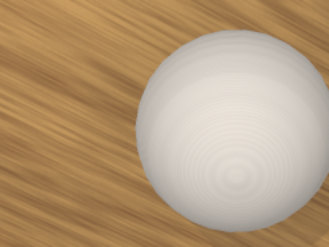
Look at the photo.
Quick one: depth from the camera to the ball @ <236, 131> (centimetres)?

It's 22.3 cm away.

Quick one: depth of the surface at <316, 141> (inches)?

Around 9.1 in.

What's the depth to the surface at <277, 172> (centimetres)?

The depth is 22.7 cm.

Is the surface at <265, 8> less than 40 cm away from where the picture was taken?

Yes.

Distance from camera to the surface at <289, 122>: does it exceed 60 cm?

No.

